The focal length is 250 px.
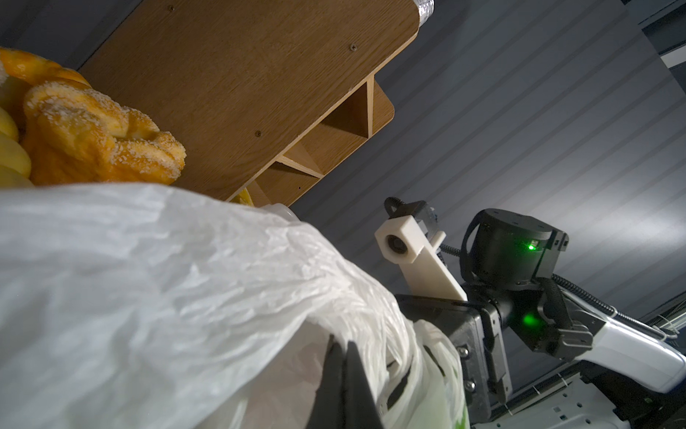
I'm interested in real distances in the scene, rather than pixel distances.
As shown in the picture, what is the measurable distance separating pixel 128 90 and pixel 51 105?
0.563ft

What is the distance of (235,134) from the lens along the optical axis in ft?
1.063

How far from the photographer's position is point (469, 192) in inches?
25.64

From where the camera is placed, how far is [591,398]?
35.5cm

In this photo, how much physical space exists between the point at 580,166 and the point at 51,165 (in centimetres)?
92.7

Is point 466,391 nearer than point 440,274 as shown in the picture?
Yes

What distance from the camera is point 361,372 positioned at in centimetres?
7.6

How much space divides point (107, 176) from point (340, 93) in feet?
0.808

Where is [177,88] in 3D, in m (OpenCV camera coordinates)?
(-0.221, -0.157, 0.330)

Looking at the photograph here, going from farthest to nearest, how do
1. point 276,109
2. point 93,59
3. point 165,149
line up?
point 93,59 → point 276,109 → point 165,149

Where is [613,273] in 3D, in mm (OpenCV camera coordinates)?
(687, 141, 629)

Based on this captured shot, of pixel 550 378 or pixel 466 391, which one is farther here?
pixel 550 378

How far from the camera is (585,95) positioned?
0.600 metres

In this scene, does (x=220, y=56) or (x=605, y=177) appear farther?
(x=605, y=177)

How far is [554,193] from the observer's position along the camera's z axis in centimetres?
62.8

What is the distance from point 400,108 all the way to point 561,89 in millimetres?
384

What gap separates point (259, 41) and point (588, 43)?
30.01 inches

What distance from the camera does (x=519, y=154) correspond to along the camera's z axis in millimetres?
629

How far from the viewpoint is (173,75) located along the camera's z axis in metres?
0.329

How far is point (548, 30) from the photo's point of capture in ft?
1.958

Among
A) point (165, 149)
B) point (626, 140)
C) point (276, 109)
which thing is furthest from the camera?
point (626, 140)

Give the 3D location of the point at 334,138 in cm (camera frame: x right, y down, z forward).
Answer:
(-2.1, -17.5, 61.7)

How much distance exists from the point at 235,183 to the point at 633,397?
591mm
